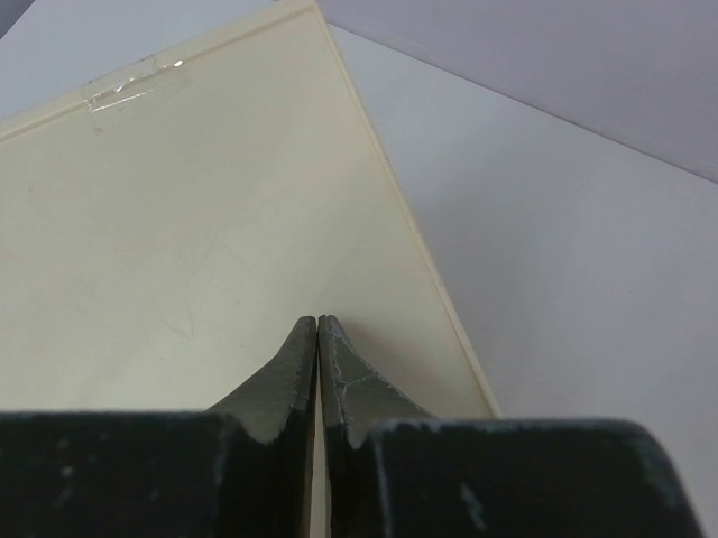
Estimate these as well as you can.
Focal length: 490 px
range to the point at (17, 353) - 15.3 centimeters
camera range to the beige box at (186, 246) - 16.2 centimeters
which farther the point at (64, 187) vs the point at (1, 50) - The point at (1, 50)
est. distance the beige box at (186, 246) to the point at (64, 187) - 5.5 centimeters
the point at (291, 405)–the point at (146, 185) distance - 12.1 centimeters
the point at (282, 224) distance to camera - 16.1 centimeters
